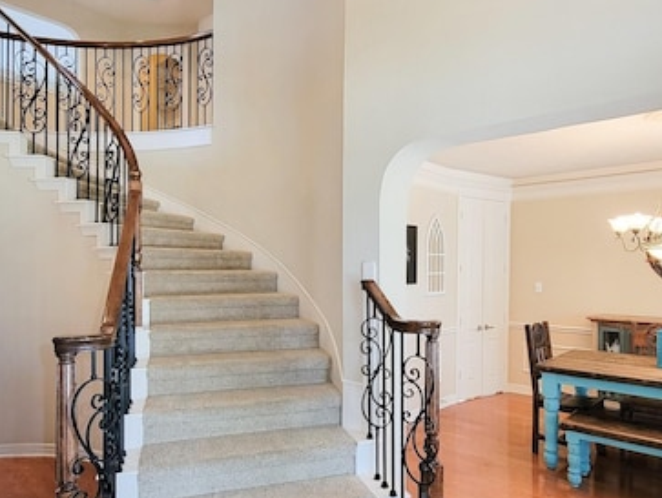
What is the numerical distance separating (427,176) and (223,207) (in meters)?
2.29

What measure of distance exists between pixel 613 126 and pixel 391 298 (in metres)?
2.38

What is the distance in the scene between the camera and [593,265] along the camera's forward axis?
5958 millimetres

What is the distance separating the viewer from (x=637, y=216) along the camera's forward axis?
406 centimetres

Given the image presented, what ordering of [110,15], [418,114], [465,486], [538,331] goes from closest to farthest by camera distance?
[418,114], [465,486], [538,331], [110,15]

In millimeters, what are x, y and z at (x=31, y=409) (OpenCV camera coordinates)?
(-2513, 1358, 4355)

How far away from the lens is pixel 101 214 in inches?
173

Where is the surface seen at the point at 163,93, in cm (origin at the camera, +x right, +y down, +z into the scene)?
(-225, -208, 703)

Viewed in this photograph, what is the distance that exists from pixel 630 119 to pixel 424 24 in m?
1.91

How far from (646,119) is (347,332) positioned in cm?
279

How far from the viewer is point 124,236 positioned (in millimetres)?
2933

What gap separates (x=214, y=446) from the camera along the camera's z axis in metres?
2.75

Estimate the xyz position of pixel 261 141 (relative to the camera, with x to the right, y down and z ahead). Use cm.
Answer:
(-58, -90, 437)

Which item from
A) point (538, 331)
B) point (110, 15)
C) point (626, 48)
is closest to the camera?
point (626, 48)

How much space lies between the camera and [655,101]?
2.33 m

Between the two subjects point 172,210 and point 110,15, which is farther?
point 110,15

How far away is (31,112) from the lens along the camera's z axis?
20.7 feet

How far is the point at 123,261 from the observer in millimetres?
2683

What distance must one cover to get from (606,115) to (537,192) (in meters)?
4.08

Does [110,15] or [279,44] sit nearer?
[279,44]

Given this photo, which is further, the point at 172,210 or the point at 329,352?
the point at 172,210

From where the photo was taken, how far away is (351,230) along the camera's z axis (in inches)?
132

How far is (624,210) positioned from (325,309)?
13.5 ft
